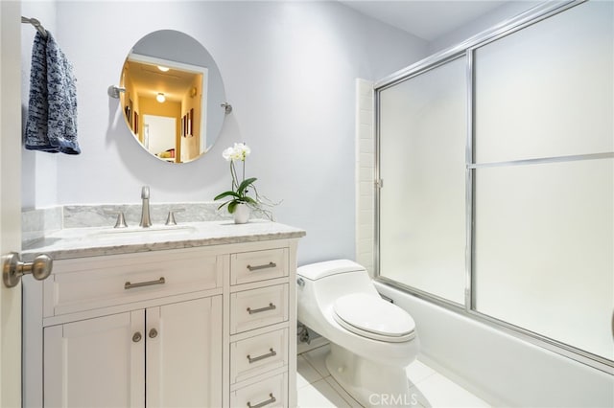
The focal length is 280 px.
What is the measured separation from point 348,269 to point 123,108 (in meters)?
1.49

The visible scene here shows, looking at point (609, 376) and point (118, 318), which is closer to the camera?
point (118, 318)

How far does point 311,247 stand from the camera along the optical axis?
1921 millimetres

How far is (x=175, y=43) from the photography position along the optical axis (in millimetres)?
1461

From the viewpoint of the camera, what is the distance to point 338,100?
2021mm

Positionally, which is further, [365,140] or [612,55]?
[365,140]

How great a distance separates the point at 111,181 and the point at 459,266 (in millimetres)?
1953

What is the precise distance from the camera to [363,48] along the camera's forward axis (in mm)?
2133

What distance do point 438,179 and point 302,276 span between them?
107 cm

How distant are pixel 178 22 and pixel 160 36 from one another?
0.13 m

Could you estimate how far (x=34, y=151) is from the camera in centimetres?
106

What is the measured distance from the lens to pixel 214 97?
1.57 metres

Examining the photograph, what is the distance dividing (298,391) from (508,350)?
1.09m

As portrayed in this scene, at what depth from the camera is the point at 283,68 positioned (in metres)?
1.79

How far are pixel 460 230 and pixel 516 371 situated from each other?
2.44 ft

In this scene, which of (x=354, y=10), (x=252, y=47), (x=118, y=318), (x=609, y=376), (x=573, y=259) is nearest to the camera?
(x=118, y=318)

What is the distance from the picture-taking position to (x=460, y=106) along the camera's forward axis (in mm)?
1731

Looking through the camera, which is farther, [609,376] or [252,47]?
[252,47]

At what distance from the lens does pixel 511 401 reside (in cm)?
138

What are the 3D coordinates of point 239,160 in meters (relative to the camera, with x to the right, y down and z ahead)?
(-0.38, -0.25, 1.60)

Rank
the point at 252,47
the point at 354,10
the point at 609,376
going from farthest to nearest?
1. the point at 354,10
2. the point at 252,47
3. the point at 609,376

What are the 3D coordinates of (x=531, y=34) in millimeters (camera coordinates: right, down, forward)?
(1130, -850, 1431)

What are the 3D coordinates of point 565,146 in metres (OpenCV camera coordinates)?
(1.21, -0.27, 1.34)
